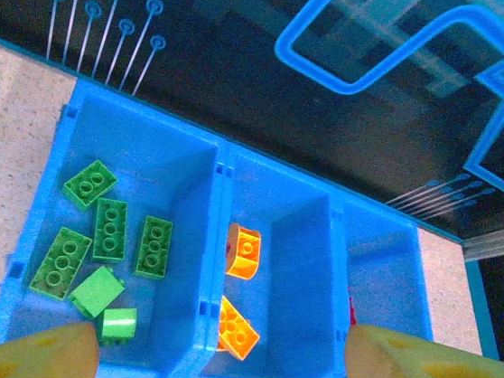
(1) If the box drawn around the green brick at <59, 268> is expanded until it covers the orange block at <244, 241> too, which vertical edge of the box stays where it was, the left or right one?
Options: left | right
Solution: left
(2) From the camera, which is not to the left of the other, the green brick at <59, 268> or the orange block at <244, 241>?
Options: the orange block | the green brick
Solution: the orange block
